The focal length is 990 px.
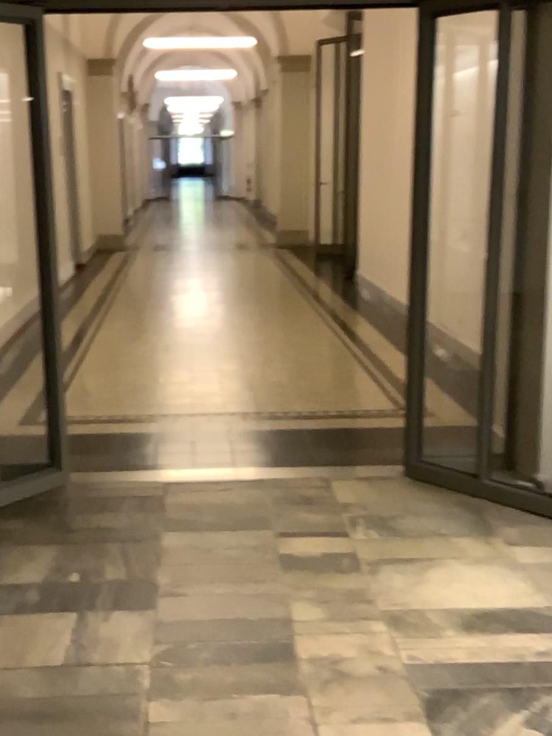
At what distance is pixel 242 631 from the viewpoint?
124 inches

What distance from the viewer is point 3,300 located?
4.63 m

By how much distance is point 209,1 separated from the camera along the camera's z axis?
4.26m

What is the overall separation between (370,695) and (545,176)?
2.42 metres

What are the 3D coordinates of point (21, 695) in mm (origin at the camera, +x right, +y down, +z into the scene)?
(-716, 924, 2749)

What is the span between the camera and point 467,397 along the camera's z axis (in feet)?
16.2

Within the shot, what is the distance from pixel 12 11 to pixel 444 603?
2856mm

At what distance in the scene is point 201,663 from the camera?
2941 millimetres

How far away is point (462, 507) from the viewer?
4.22 m

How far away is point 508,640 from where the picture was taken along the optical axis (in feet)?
10.2

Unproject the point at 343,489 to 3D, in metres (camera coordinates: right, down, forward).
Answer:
(0.30, 0.54, 4.41)

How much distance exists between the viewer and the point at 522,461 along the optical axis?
4.54 meters

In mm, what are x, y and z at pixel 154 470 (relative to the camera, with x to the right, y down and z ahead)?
(-565, 479, 4582)

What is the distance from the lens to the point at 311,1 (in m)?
4.27
